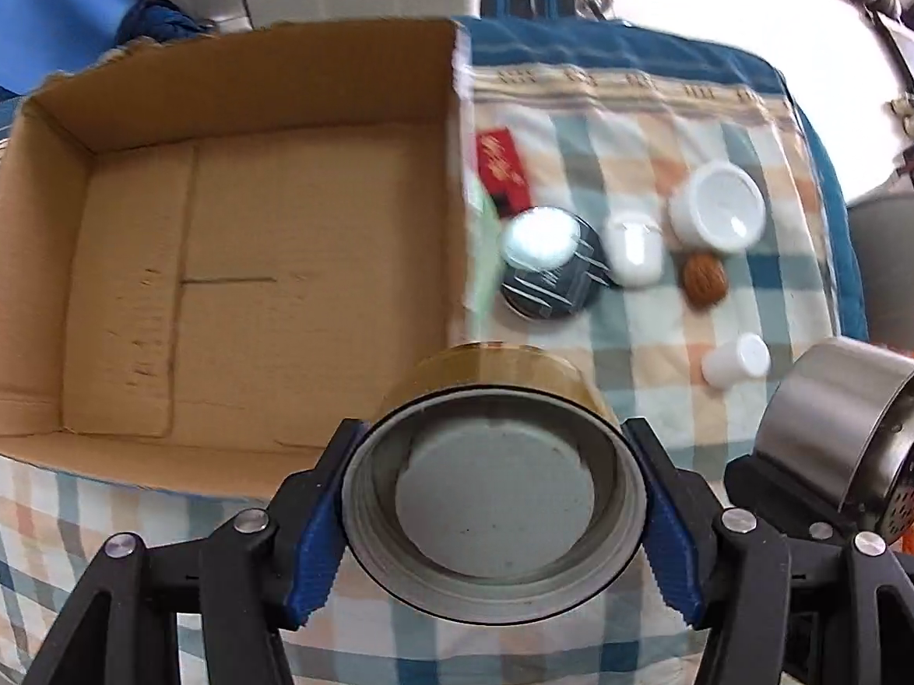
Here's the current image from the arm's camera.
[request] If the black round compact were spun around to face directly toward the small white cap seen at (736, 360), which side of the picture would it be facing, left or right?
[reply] right
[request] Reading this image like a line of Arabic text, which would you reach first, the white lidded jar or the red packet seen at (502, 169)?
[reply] the white lidded jar
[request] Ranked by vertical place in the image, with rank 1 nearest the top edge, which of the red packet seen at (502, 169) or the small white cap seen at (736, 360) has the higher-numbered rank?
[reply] the small white cap
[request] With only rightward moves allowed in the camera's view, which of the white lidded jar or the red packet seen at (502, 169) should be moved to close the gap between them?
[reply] the red packet
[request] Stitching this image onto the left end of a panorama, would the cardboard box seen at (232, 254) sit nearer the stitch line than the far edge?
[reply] no
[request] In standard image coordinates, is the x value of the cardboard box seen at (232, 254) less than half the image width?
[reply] yes
